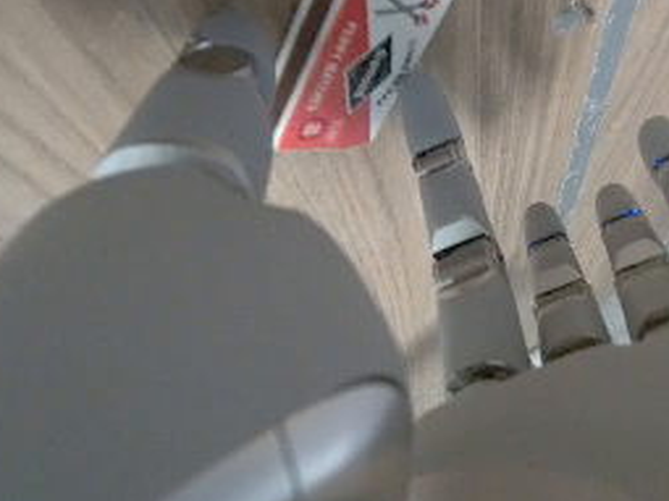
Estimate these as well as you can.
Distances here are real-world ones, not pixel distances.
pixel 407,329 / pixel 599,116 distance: 7 inches
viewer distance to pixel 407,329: 15 inches
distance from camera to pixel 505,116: 9 inches
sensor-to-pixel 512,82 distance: 9 inches
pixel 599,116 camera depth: 11 inches
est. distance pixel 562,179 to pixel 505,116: 4 inches
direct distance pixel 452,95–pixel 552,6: 2 inches
